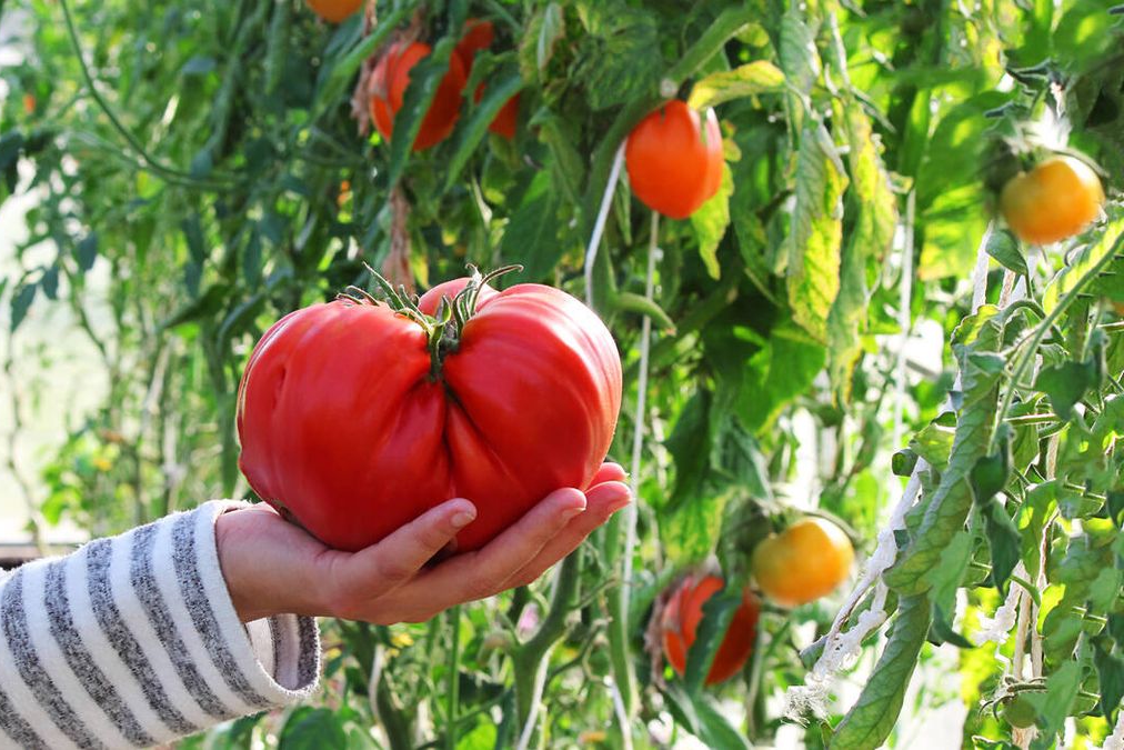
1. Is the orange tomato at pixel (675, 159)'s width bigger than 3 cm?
yes
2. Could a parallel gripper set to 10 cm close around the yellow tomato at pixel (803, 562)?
yes
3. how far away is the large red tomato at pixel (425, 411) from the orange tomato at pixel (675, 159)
31.9 cm
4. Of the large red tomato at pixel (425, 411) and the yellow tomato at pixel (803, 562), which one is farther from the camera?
the yellow tomato
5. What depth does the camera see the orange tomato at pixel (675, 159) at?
115.9 cm
